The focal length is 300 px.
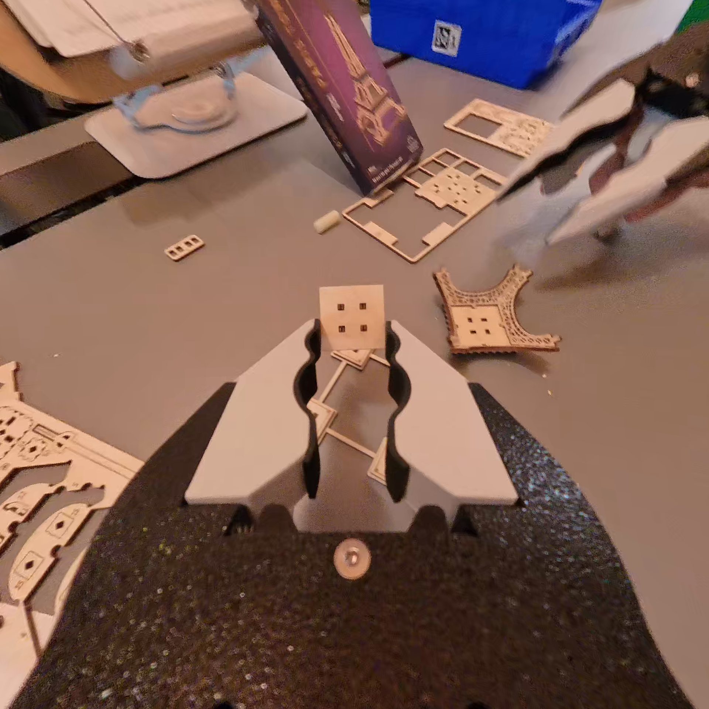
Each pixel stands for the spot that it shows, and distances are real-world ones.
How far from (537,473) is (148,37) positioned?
33.3 cm

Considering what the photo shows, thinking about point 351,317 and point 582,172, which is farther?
point 582,172

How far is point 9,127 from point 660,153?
80.86 inches

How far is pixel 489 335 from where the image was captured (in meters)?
0.22

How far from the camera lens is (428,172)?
0.32m

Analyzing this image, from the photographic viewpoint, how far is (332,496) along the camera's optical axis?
6.71 inches

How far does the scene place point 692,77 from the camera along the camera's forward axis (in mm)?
183

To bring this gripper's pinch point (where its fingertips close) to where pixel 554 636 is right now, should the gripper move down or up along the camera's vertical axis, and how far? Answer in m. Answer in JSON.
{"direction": "down", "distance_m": 0.054}

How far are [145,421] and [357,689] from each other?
0.658 feet

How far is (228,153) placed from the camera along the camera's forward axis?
0.33 m

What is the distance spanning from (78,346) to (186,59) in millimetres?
230

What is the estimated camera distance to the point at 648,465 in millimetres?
181

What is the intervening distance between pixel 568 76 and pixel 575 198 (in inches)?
12.01

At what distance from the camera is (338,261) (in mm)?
258

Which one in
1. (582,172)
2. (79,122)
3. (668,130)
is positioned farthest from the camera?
(79,122)

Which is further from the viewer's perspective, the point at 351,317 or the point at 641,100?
the point at 641,100

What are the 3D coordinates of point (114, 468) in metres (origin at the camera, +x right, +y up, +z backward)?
(-0.138, -0.066, -0.171)

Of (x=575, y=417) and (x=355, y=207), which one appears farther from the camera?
(x=355, y=207)

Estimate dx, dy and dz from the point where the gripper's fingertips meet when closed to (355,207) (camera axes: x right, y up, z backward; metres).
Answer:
(0.001, 0.128, -0.136)

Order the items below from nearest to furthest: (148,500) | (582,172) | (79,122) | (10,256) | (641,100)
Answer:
1. (148,500)
2. (641,100)
3. (10,256)
4. (582,172)
5. (79,122)

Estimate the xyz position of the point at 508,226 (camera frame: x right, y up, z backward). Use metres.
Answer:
(0.146, 0.121, -0.282)

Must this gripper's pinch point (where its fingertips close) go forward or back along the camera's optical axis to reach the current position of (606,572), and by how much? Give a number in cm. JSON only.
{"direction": "back", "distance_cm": 10.1}

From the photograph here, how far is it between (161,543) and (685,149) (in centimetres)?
30.6

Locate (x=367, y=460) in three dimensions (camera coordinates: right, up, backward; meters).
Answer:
(0.008, -0.064, -0.180)

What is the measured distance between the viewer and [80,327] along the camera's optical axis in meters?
0.22

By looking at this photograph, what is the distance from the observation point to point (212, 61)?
0.24 m

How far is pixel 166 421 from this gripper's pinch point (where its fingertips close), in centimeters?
13.7
